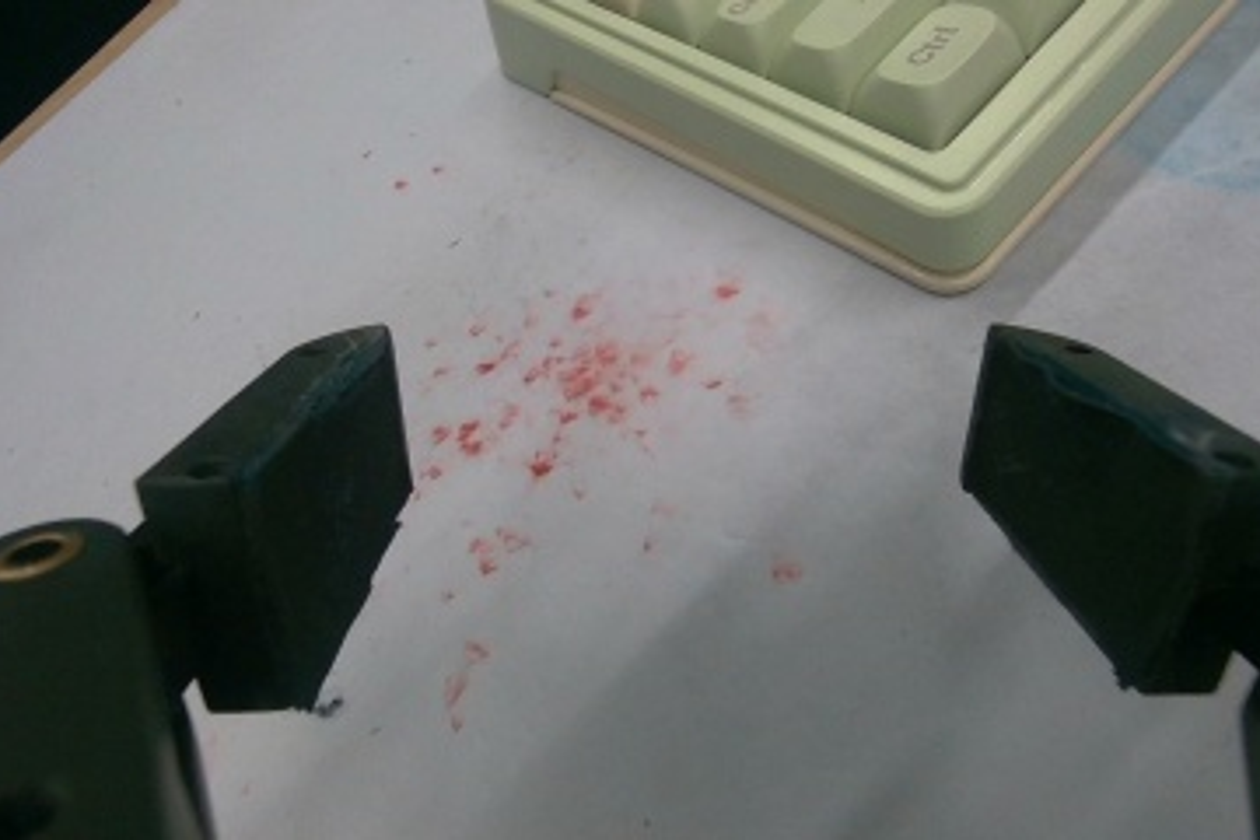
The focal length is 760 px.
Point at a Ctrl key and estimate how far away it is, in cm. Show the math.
Pixel: (932, 82)
Edge pixels: (902, 42), (973, 114)
Apparent size = sqrt((973 - 902)**2 + (114 - 42)**2) = 101 px
Real size ~ 1.7 cm
Distance = focal length * real size / apparent size = 760 * 1.7 / 101 = 12.8 cm
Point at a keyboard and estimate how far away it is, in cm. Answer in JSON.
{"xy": [901, 117], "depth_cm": 12.2}
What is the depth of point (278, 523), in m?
0.072
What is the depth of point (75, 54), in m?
1.350
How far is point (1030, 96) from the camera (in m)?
0.118
